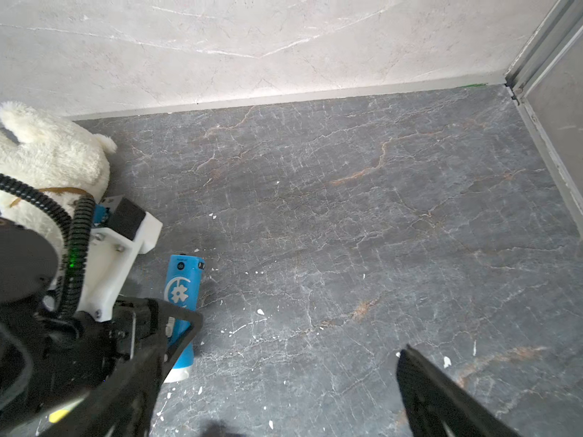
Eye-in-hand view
Along the camera's viewing axis, pixel [550, 350] is 26.3 cm out.
Between pixel [460, 376] and pixel [21, 15], the one more in the foreground is pixel [460, 376].
Measured from the camera, pixel [496, 240] is 31.3 cm away.
Of pixel [300, 79] and pixel [480, 128], the one farther from the camera is pixel [300, 79].
distance from pixel [374, 171] to pixel [460, 376] is roughly 24.7 cm
The actual distance between pixel [496, 240] and pixel [480, 128] is close to 17.3 cm.
